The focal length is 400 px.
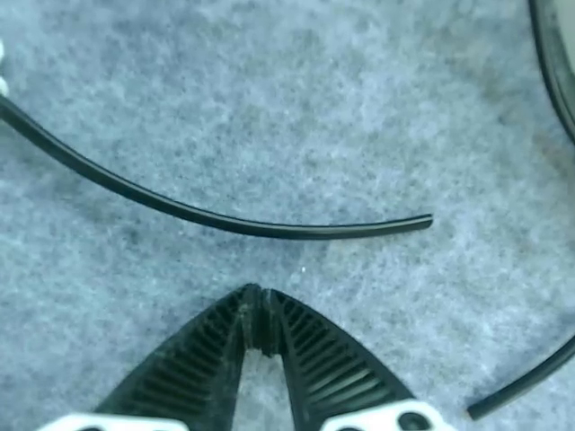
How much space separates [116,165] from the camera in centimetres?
12.2

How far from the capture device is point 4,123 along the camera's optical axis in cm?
11.9

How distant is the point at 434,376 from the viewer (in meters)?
0.132

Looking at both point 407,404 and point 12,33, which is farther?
point 12,33

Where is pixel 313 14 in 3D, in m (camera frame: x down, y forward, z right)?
(-0.061, 0.123, 0.005)

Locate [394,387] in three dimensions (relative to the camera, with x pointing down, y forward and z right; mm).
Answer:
(34, 82, 20)

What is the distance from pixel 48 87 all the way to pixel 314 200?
0.282ft

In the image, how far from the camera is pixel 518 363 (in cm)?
13.3

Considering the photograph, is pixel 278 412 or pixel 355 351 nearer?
pixel 355 351

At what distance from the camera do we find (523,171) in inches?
5.12

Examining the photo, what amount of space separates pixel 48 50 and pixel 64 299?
74 mm

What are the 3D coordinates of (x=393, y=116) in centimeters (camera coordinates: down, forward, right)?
(-3.1, 12.7, 3.0)

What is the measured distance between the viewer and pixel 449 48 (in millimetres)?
126

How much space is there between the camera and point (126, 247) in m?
0.124

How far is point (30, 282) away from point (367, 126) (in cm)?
11.3

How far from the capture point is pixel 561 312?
13.3 cm

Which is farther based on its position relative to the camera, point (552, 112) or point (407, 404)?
point (552, 112)

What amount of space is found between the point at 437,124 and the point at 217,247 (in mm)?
79

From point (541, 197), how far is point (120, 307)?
0.137 meters

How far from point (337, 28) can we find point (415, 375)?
0.369 ft

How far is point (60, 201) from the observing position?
0.401 feet
